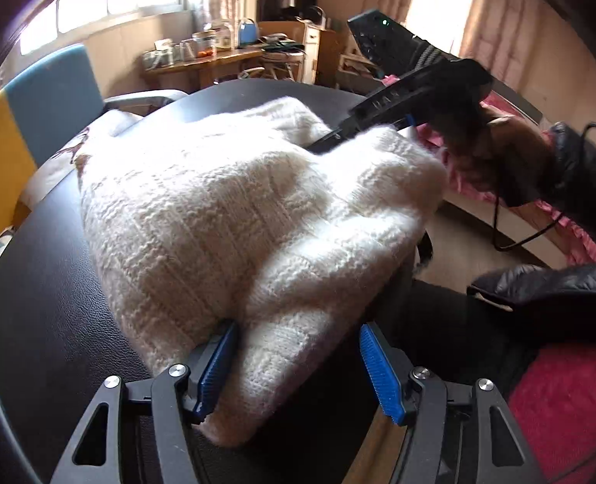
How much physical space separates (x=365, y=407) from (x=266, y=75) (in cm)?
186.3

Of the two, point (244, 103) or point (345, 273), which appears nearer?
point (345, 273)

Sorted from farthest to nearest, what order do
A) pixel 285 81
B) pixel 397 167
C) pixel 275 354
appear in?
pixel 285 81
pixel 397 167
pixel 275 354

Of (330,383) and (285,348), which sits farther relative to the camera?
(330,383)

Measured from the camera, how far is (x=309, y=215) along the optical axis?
12.7 centimetres

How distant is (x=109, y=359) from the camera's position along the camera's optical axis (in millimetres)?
117

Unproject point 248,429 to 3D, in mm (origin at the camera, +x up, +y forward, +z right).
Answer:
(-88, 84, -24)

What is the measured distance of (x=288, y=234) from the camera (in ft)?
0.396

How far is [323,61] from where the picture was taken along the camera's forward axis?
1968 millimetres

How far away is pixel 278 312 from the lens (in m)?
0.104

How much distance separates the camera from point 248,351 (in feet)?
0.318

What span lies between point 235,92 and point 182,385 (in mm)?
581

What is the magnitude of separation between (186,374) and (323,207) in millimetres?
105

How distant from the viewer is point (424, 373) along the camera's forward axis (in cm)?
7.7

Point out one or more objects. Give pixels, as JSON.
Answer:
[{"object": "wooden desk", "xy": [207, 60]}, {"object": "round black table", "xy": [60, 300]}, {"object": "thick white knit sweater", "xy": [230, 207]}]

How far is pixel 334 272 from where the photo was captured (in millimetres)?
107

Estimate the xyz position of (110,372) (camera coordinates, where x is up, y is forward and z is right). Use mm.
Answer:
(-92, 111, -138)

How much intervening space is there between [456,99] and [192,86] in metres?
1.641
